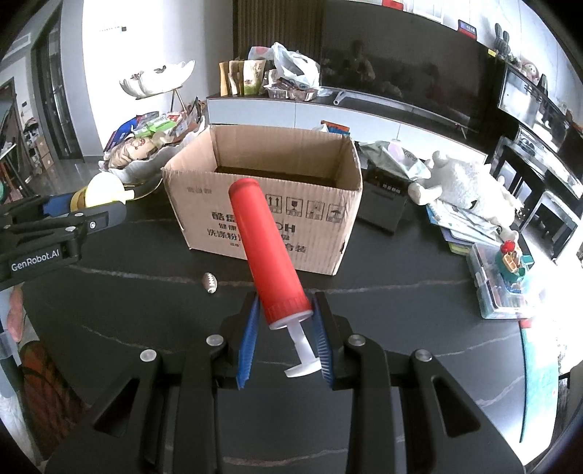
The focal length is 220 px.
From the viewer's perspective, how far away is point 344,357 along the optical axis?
71 millimetres

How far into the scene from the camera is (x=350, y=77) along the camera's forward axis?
119.0 centimetres

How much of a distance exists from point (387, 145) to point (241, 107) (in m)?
1.252

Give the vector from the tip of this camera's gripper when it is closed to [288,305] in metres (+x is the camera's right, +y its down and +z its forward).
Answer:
(0.000, -0.004, -0.022)

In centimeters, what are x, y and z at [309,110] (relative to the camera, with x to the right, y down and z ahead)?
(14.4, -77.8, 120.4)

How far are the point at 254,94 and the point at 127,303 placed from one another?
149.7cm

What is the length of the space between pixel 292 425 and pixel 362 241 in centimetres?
29.8

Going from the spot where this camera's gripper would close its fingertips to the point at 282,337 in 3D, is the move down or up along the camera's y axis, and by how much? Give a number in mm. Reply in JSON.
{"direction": "down", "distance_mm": 85}

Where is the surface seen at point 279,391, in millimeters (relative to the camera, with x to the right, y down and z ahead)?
(-7, 171, 208)

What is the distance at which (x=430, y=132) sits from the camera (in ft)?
3.353

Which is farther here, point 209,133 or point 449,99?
point 449,99

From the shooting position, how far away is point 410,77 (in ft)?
3.383

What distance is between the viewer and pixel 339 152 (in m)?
0.314

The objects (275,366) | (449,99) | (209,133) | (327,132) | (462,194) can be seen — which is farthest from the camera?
(449,99)

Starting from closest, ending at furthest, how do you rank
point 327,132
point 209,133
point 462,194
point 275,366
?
point 275,366, point 327,132, point 209,133, point 462,194

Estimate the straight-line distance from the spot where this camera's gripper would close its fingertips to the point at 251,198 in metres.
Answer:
0.067

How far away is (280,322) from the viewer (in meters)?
0.105

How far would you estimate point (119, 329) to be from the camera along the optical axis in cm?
23.8

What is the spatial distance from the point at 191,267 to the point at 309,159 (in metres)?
0.246

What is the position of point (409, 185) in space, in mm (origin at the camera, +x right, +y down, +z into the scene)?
(254, -108, 403)

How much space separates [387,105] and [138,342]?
1.775m

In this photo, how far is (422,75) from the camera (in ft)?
3.226

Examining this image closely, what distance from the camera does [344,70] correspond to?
1163 mm

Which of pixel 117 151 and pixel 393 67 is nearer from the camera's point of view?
pixel 117 151

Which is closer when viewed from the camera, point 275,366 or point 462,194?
point 275,366

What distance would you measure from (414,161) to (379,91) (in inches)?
48.25

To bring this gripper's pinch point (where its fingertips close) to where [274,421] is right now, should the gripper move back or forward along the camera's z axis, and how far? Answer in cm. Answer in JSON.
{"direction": "forward", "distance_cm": 5.3}
